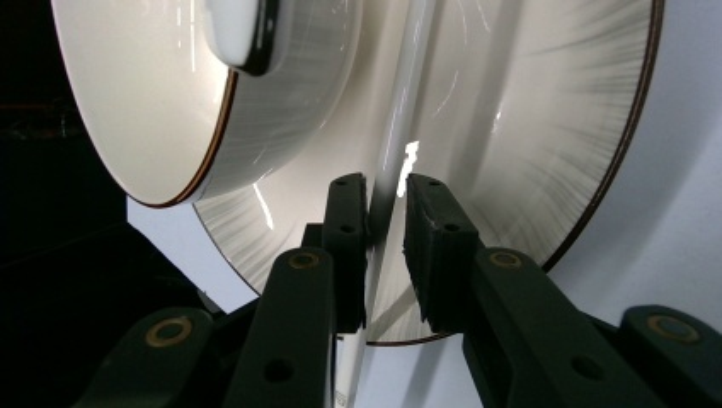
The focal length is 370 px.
Prompt: What's the camera depth reading for the spot at (x=249, y=238)? Measure in cm.
Response: roughly 16.8 centimetres

Prompt: Is it the case that the spot at (x=414, y=303) is closer to the camera than the spot at (x=423, y=376)? (Y/N)
Response: Y

Prompt: How far does the spot at (x=624, y=53) lie from the point of view of this shot? Measure in cm.
Response: roughly 7.1 centimetres

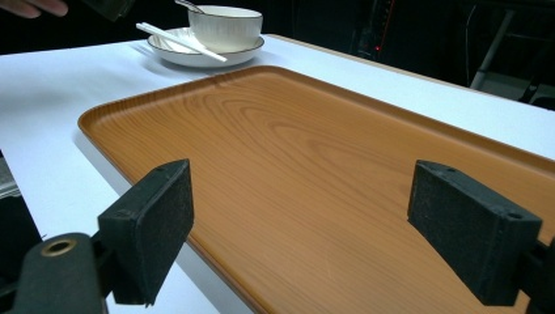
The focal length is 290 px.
Prompt: What's the camera depth reading for the spot at (x=411, y=293)? Measure in cm.
Response: roughly 14.7 centimetres

Prompt: Is it the case that the spot at (x=219, y=92) is closer to the camera than the spot at (x=473, y=261)? (Y/N)
Response: N

Prompt: How far does the spot at (x=92, y=104) lie from the point of view of this shot? Measure in cm.
Response: roughly 30.4 centimetres

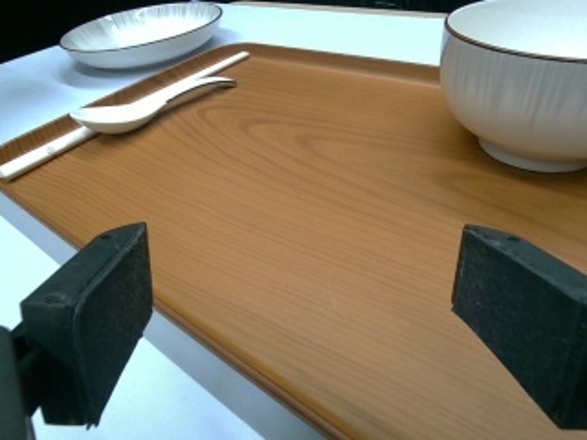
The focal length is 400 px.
Prompt: What's the camera depth reading for the spot at (x=292, y=81)? Measure in cm.
Response: roughly 33.4 centimetres

Prompt: Is it the case that the spot at (x=338, y=94) is closer to the camera than the spot at (x=175, y=22)? (Y/N)
Response: Y

Prompt: How far does the spot at (x=556, y=288) lie from the point of view of this shot? Measure in cm.
Response: roughly 7.1 centimetres

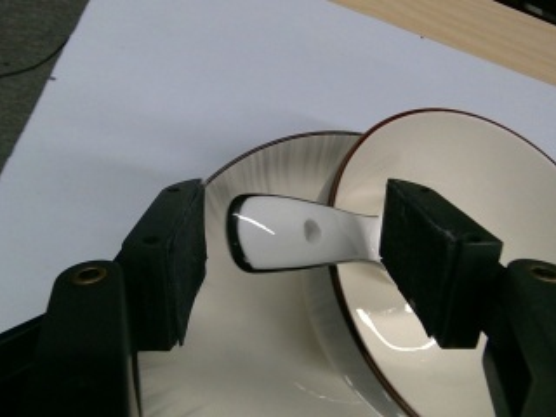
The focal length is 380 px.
Prompt: What's the camera depth reading for the spot at (x=238, y=214)? Measure in cm.
Response: roughly 7.9 centimetres

Prompt: Is it the case that the spot at (x=518, y=79) is closer to the camera than the spot at (x=120, y=131)? (Y/N)
Response: N

Prompt: How far does the spot at (x=18, y=291) lie from the point of view of this shot? Measure in cm.
Response: roughly 14.1 centimetres

